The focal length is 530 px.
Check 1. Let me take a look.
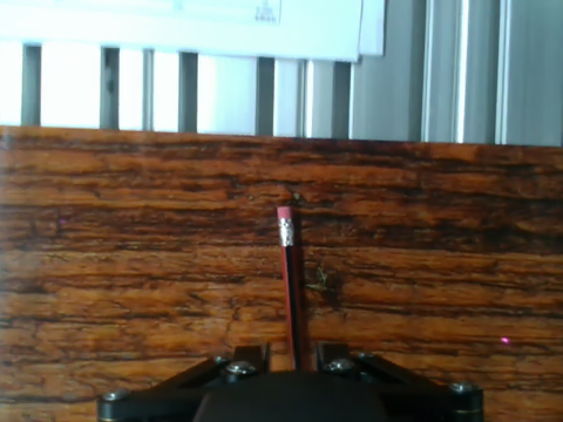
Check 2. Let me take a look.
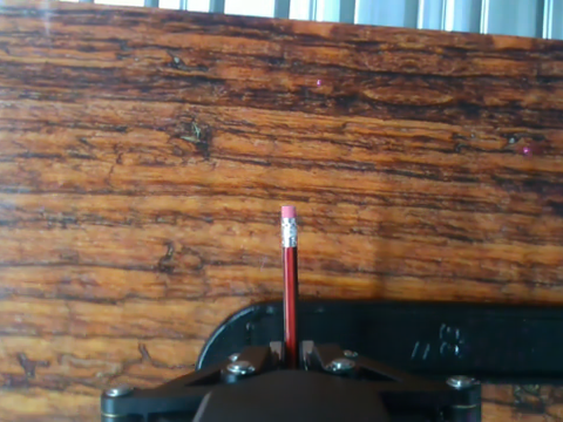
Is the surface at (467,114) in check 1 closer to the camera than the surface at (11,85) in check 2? Yes
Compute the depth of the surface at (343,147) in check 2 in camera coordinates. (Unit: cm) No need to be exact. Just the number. 32
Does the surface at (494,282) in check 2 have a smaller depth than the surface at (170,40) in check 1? No
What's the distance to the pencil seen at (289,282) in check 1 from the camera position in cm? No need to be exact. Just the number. 27
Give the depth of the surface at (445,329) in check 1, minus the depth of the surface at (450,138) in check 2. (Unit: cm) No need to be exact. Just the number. -4
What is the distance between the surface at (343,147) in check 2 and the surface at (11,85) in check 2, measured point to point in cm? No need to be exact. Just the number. 20
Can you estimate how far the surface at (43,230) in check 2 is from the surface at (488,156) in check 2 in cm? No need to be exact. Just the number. 27
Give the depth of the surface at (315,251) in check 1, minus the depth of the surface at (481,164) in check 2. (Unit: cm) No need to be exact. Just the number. -4
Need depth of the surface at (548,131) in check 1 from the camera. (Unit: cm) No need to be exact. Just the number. 27
